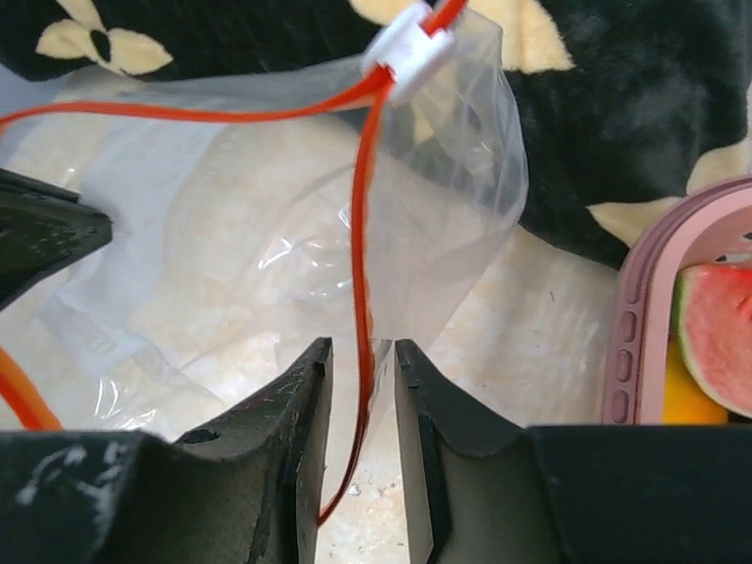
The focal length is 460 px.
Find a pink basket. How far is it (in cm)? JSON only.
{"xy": [706, 229], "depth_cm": 17.4}
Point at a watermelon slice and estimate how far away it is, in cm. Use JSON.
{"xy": [713, 293], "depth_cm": 21.5}
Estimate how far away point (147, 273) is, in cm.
42.8
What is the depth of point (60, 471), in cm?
3.2
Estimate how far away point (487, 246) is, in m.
0.37
